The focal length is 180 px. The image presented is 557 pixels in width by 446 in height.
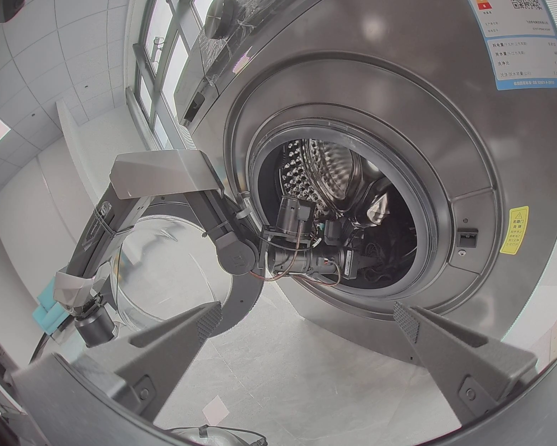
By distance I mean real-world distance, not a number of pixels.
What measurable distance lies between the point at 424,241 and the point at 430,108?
0.139 meters

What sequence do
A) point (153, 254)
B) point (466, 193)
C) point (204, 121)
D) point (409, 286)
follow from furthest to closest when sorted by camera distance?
point (153, 254), point (204, 121), point (409, 286), point (466, 193)

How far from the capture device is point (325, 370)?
469 millimetres

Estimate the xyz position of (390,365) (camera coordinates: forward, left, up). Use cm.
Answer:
(38.6, -29.6, -40.9)

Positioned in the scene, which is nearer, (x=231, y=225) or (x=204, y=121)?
(x=231, y=225)

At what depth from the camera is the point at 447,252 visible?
0.154 m

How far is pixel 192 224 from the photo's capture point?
0.379 m

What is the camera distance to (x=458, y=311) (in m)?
0.171

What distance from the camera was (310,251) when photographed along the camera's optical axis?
0.284 metres

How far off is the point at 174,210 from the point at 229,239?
17.8cm

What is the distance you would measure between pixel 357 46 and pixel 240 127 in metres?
0.209

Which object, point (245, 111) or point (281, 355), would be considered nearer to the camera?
point (245, 111)

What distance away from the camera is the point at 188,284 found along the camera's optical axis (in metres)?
0.408

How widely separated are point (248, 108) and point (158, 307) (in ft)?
1.643

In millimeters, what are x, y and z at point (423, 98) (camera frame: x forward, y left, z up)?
(95, -108, 94)

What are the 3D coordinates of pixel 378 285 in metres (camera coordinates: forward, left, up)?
(0.285, -0.170, -0.111)

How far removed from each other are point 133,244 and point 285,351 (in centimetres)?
57.9

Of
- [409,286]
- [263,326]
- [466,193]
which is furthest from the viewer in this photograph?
[263,326]

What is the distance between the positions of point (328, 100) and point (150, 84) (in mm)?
3109

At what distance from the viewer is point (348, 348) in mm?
495

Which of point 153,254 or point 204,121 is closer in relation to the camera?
point 204,121

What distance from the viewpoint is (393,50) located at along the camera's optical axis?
8.5 cm

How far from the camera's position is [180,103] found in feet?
1.107
